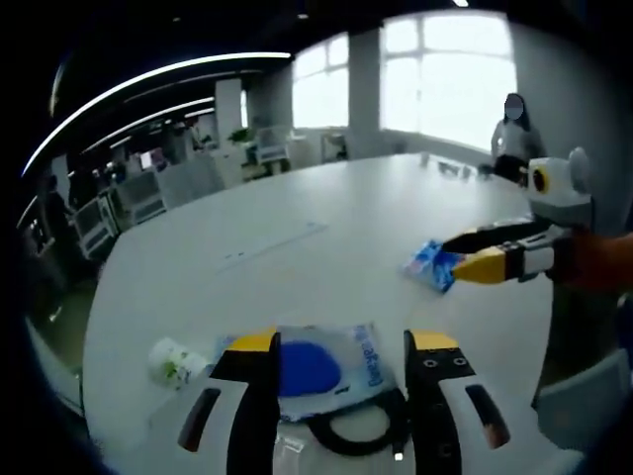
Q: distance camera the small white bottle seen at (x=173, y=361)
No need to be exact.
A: Approx. 6 inches
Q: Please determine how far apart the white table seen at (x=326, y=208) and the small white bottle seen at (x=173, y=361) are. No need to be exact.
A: Approx. 22 inches
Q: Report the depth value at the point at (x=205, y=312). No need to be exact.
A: Approx. 12 inches
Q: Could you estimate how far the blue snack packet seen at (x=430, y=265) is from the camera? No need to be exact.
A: Approx. 14 inches
